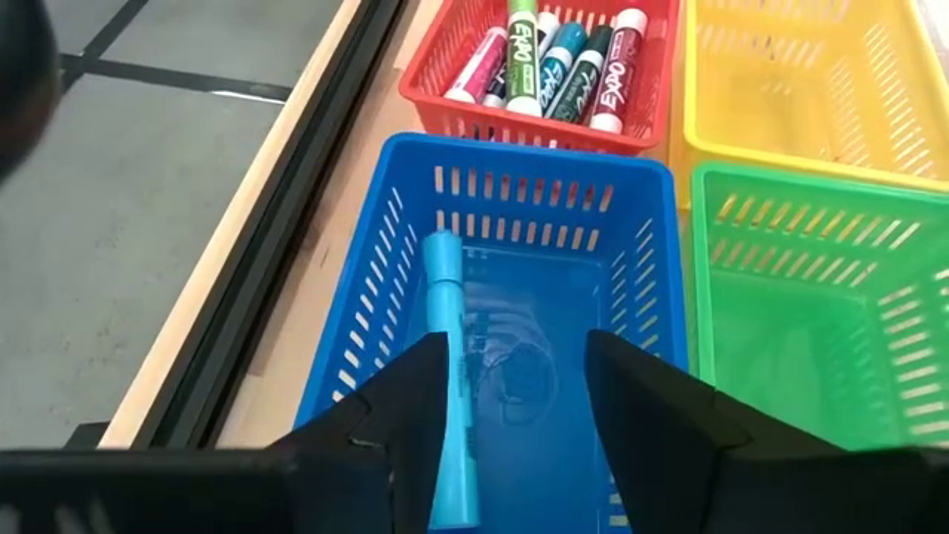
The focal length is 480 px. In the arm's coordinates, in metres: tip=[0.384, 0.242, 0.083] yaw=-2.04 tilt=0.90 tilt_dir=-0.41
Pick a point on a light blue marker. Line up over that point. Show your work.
Light blue marker: at (455, 487)
Going straight down, the gripper lands at: (519, 443)
Gap right in the image ≈ -0.023 m
Gap up in the image ≈ -0.017 m
Image right, in the arm's axes = (cos(yaw), sin(yaw)) = (cos(-2.04), sin(-2.04)) = (-0.452, -0.892)
Image up, in the arm's axes = (-sin(yaw), cos(yaw)) = (0.892, -0.452)
Move = gap right * image right + gap up * image up = -0.023 * (-0.452, -0.892) + (-0.017) * (0.892, -0.452) = (-0.005, 0.028) m
New position = tip + move = (0.384, 0.242) + (-0.005, 0.028) = (0.379, 0.270) m
Length of the move = sqrt((-0.005)^2 + 0.028^2) = 0.028 m
Lined up already (within 0.02 m)? 0.028 >= 0.02, so no
